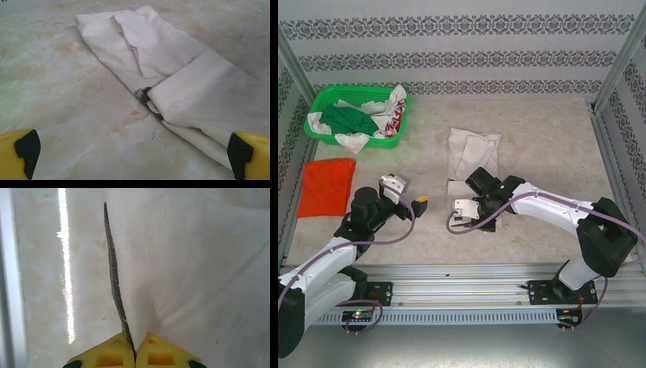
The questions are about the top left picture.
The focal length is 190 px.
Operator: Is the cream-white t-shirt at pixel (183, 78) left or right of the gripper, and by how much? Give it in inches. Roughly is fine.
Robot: 3 to the right
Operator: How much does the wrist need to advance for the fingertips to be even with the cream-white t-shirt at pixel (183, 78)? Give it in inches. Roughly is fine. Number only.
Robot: 7
